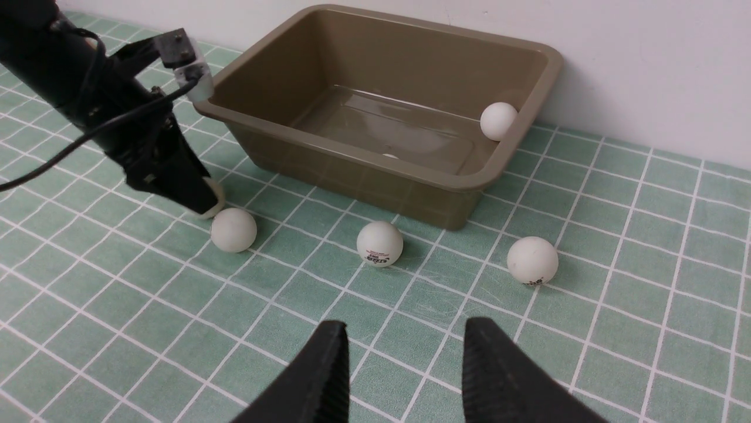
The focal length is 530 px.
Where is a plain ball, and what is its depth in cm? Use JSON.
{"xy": [533, 254], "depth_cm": 42.3}
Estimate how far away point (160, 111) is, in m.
0.410
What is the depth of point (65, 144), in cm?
62.2
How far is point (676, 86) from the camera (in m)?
0.504
